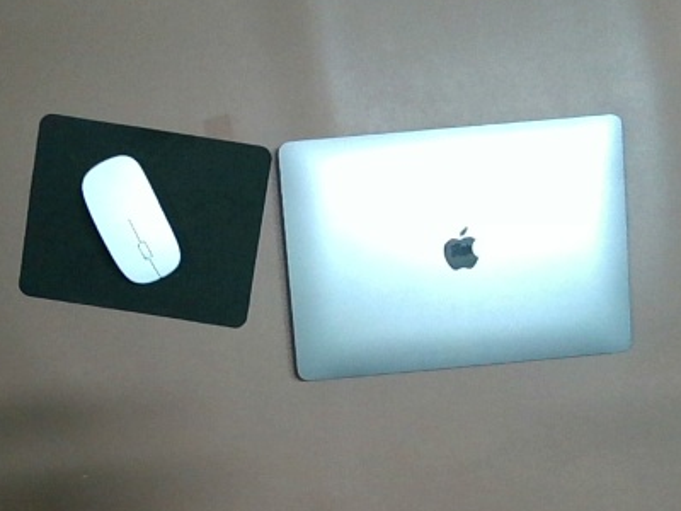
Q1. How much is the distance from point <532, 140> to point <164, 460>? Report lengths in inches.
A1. 17.2 inches

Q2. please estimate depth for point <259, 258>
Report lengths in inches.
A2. 23.1 inches

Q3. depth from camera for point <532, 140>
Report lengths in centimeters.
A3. 61.2 centimeters

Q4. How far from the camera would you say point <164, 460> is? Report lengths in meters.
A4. 0.576 meters

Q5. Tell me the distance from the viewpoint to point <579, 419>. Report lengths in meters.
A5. 0.621 meters

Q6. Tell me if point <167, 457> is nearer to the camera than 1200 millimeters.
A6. Yep

